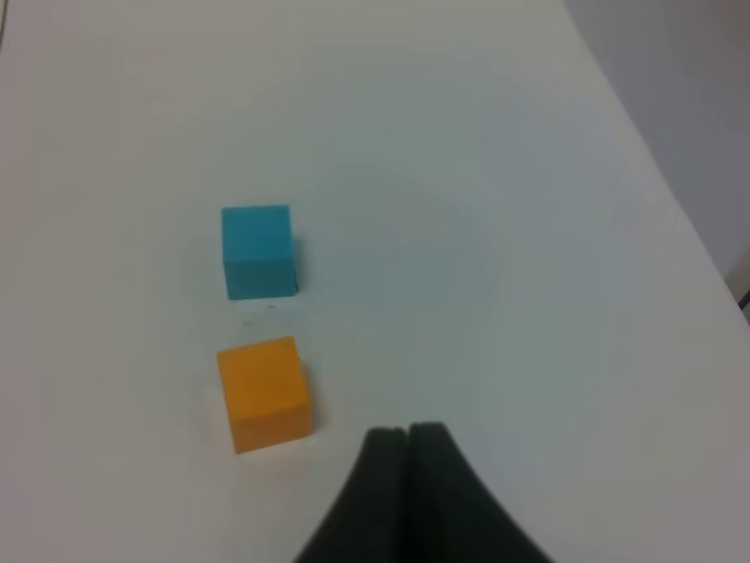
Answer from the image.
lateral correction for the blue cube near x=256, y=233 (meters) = 0.06 to the left
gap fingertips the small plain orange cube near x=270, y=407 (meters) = 0.24
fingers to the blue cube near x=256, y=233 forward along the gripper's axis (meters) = 0.30
